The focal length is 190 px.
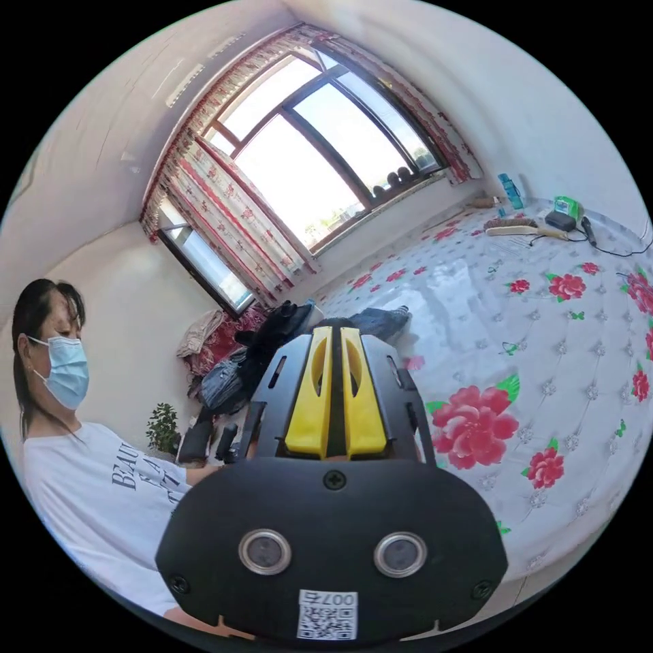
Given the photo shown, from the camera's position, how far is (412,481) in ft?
0.13

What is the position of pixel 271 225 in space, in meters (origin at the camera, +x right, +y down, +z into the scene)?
(-0.585, -1.071, 1.831)

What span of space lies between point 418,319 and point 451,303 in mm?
165

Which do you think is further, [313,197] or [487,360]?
[313,197]

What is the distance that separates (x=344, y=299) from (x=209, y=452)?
1570 mm

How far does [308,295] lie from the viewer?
2.23m

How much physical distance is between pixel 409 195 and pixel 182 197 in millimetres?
2647

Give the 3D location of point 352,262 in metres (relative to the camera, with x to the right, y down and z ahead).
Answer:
(0.275, -0.683, 1.968)

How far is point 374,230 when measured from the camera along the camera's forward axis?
1.76 m

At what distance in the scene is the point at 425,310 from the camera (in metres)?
0.81

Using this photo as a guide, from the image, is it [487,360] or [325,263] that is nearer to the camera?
[487,360]

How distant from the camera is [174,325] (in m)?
1.93

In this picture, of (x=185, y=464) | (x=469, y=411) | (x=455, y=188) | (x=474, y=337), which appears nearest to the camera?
(x=469, y=411)

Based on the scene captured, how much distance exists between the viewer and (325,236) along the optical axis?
200.8 cm

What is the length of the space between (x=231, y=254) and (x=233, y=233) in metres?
0.26

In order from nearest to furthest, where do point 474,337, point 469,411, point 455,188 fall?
point 469,411
point 474,337
point 455,188

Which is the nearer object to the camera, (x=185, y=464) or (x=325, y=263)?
(x=185, y=464)

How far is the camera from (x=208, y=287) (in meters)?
1.99

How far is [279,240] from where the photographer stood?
1909mm

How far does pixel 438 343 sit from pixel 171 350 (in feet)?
8.36

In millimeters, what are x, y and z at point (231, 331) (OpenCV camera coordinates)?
(-1116, 59, 2097)

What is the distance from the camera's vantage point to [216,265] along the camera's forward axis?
2.23 metres

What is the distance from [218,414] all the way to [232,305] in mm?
1393
